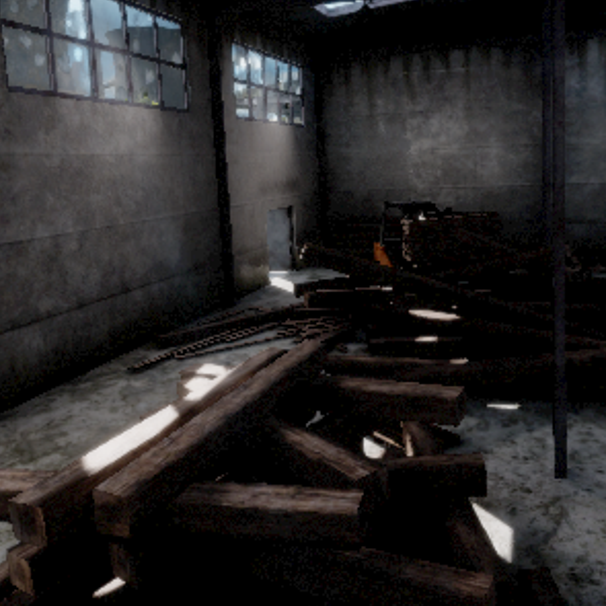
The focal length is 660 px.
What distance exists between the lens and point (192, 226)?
612 inches

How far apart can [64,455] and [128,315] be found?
16.0ft

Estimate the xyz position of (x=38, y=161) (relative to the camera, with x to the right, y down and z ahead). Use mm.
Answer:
(-4246, -2345, 10885)

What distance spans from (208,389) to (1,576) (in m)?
2.52

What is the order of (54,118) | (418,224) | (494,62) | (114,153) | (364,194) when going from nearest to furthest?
(54,118) < (114,153) < (418,224) < (494,62) < (364,194)

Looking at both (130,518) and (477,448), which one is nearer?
(130,518)

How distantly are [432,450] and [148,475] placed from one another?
3.00 m

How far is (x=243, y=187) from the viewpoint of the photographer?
711 inches

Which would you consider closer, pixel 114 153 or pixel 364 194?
pixel 114 153

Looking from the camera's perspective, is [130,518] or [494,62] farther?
[494,62]

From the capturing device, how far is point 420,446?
610 centimetres

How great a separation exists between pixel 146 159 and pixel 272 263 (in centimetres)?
909

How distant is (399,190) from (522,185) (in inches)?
170

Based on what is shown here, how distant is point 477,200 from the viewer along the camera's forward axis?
22349 mm

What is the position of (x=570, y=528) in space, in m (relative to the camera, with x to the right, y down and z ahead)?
(2.53, 2.11, 6.21)

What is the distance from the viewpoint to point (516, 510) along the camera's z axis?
6604 millimetres

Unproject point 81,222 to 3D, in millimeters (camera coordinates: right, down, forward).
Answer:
(-3882, -1478, 11936)

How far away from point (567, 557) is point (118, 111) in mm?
10880

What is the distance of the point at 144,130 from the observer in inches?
536

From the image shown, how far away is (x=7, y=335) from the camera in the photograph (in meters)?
10.5

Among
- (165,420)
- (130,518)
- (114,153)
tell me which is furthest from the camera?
(114,153)

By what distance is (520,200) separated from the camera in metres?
21.9

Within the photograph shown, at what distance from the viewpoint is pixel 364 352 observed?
40.5 ft
